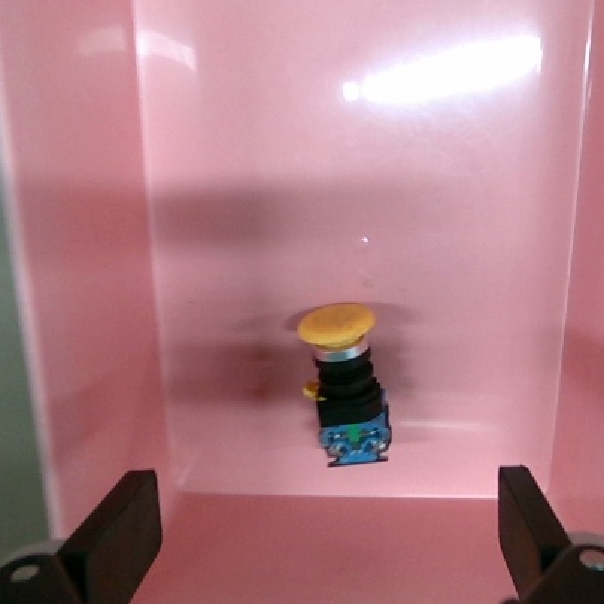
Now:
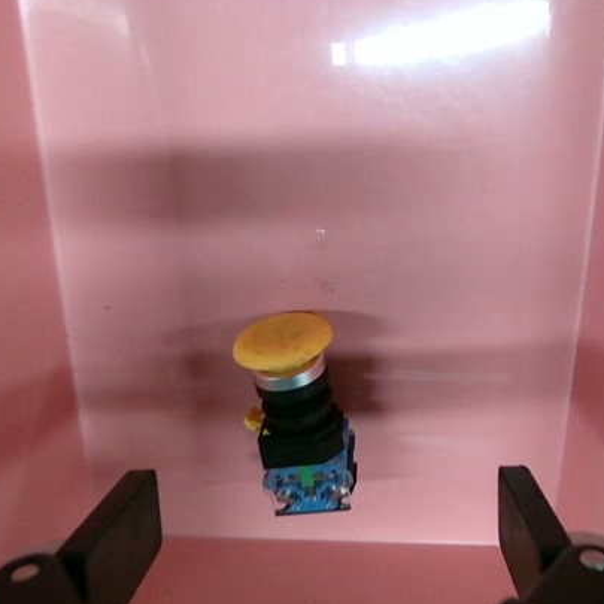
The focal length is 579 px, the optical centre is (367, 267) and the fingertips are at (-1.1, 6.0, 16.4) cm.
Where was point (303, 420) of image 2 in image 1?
[352, 386]
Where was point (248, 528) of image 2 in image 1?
[304, 479]
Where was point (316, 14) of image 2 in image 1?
[363, 74]
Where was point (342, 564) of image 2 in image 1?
[380, 511]
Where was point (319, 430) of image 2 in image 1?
[364, 395]
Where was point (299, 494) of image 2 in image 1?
[347, 448]
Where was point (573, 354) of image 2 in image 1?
[562, 337]
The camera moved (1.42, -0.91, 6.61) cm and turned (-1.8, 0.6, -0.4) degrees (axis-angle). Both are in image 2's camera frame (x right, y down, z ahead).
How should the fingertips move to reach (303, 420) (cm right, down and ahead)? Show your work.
Same point in image 1: (352, 386)
Lens distortion: small
Corrected for the turn = (352, 386) rotated by (1.8, -0.6, 0.4) degrees = (345, 367)
Shift in y = 367 - 420 = -53 px
Pixels from centre = 367 - 267 = 100 px
Depth = (focal length * move down - pixels from centre * move ahead) / shift = (579 * (-0.91) - 100 * 6.61) / (-53) = (-526.89 - 661) / (-53) = -1187.89 / (-53) = 22.4 cm
Right of the camera = (x - centre x) * depth / focal length = (303 - 367) * 22.4 / 579 = -2.5 cm
Down from the camera = (y - centre y) * depth / focal length = (420 - 267) * 22.4 / 579 = 5.9 cm
From the fingertips = (right, down, depth) - fingertips = (-2.5, 5.9, 22.4) - (-1.1, 6.0, 16.4) = (-1.4, -0.1, 6.0) cm
Between the fingers? no
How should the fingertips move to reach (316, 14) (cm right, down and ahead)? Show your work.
Same point in image 1: (363, 74)
Lens distortion: small
Corrected for the turn = (363, 74) rotated by (1.8, -0.6, 0.4) degrees = (358, 53)
Shift in x = 358 - 316 = 42 px
Pixels from centre = 358 - 367 = -9 px
Depth = (focal length * move right - pixels from centre * move ahead) / shift = (579 * 1.42 - (-9) * 6.61) / 42 = (822.18 - (-59.49)) / 42 = 881.67 / 42 = 21.0 cm
Right of the camera = (x - centre x) * depth / focal length = (316 - 367) * 21.0 / 579 = -1.8 cm
Down from the camera = (y - centre y) * depth / focal length = (14 - 267) * 21.0 / 579 = -9.2 cm
From the fingertips = (right, down, depth) - fingertips = (-1.8, -9.2, 21.0) - (-1.1, 6.0, 16.4) = (-0.7, -15.2, 4.6) cm
Between the fingers? no
